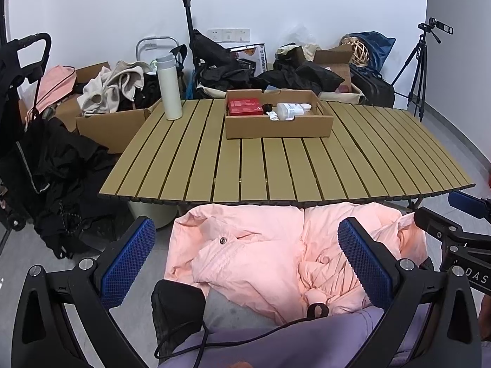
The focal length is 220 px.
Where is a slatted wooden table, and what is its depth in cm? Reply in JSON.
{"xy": [283, 171], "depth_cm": 49.6}
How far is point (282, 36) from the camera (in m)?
1.132
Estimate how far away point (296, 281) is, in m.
0.284
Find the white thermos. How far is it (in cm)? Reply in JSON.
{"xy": [169, 87], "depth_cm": 63.5}
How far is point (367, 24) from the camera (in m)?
1.038
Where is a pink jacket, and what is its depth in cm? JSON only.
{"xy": [265, 255], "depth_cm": 28.9}
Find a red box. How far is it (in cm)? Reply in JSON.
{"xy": [245, 107], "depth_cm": 67.7}
